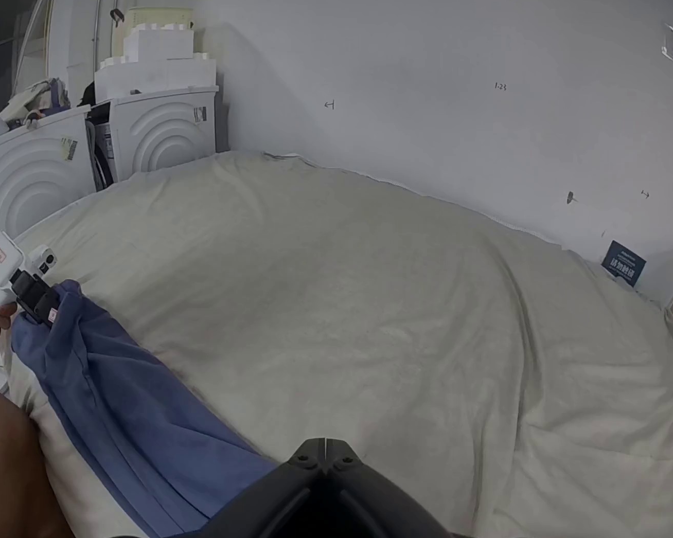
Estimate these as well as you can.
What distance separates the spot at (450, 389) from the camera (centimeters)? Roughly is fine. Roughly 30 cm from the viewpoint.
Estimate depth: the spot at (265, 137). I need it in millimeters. 1374 mm.
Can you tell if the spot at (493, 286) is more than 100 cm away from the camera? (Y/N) N
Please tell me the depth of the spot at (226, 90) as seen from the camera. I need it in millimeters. 1364 mm from the camera.
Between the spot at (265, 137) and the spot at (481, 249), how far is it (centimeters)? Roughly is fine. Around 118 cm.
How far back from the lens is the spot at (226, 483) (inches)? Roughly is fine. Roughly 7 in.
